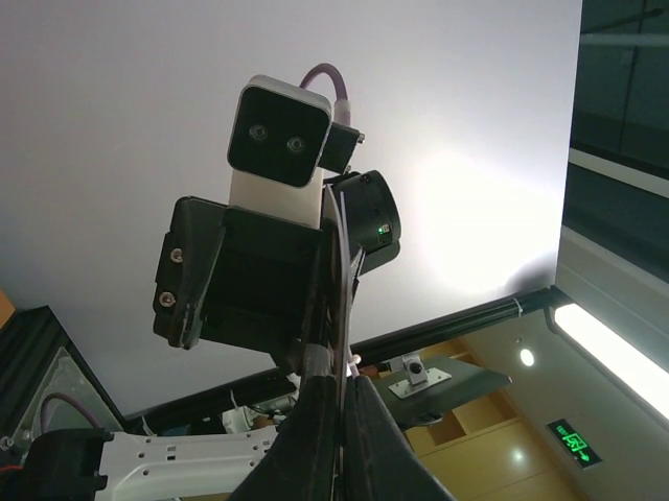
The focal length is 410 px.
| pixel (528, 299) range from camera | 85.5 cm |
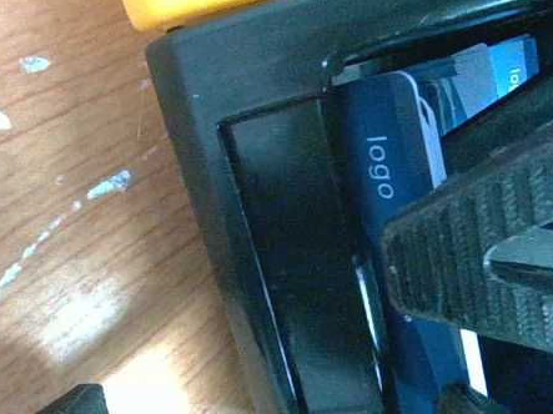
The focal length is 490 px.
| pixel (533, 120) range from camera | 9.3 cm |
